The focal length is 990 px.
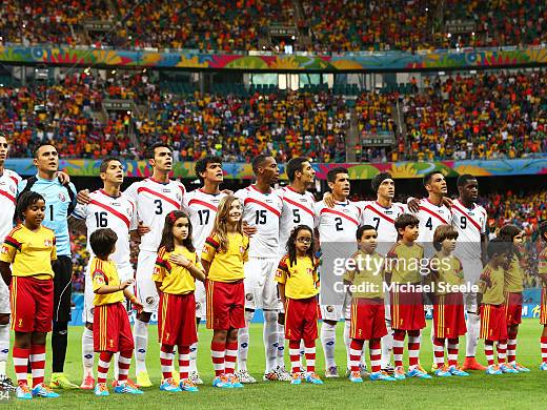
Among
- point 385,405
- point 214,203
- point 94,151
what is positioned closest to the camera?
point 385,405

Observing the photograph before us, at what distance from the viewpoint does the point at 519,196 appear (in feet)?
148

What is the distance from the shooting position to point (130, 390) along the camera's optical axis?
10828 millimetres

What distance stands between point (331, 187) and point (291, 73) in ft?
119

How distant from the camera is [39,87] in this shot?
4523cm

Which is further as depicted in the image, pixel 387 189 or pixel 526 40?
pixel 526 40

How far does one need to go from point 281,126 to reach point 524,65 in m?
12.0

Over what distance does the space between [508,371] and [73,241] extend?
25644 mm

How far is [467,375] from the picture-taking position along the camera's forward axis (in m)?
12.9

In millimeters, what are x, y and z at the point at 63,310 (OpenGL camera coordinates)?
(-2410, -1214, -11374)

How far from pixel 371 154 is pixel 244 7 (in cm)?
1113

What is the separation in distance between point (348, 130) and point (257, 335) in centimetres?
2549

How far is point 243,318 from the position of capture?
38.1ft

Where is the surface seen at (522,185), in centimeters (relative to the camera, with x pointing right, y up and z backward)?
(1144, 89, -4575)

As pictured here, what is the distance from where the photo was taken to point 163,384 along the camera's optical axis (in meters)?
11.2

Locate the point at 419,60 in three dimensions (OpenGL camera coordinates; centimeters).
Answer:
(703, 698, -4795)

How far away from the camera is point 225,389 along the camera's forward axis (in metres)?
11.2

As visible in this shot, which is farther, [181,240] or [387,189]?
[387,189]

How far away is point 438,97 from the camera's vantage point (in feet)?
160

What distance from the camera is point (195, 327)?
11.3 metres

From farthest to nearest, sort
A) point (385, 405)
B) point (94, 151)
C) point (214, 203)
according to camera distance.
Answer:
point (94, 151) → point (214, 203) → point (385, 405)

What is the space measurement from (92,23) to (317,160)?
44.0 ft

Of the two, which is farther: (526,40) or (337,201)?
(526,40)
